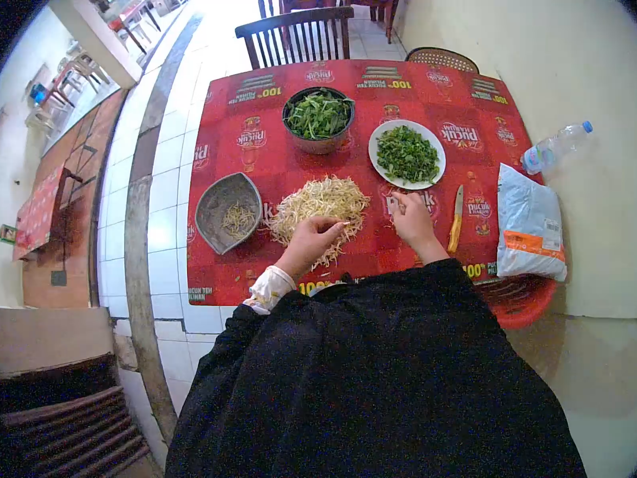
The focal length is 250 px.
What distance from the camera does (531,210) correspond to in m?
0.489

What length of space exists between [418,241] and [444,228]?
0.242 m

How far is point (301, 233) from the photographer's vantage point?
1.349ft

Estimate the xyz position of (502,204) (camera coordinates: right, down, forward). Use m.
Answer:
(0.522, -0.106, 0.549)

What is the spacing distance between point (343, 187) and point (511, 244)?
48.7 cm

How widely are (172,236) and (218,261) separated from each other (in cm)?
105.2

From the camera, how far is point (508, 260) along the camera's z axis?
0.518 m

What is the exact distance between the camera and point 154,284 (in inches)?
53.59

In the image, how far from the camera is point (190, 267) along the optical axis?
62.9 cm

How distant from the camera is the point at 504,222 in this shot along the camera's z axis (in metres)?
0.542

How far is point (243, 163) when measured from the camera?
2.152 feet

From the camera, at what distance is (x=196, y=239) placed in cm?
64.1

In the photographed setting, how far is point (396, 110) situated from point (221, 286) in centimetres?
72.6

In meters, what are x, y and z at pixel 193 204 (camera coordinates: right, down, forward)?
(-0.369, -0.103, 0.652)

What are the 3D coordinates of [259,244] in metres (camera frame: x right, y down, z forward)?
(-0.154, 0.015, 0.629)

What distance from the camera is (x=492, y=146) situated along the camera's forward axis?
0.624 meters
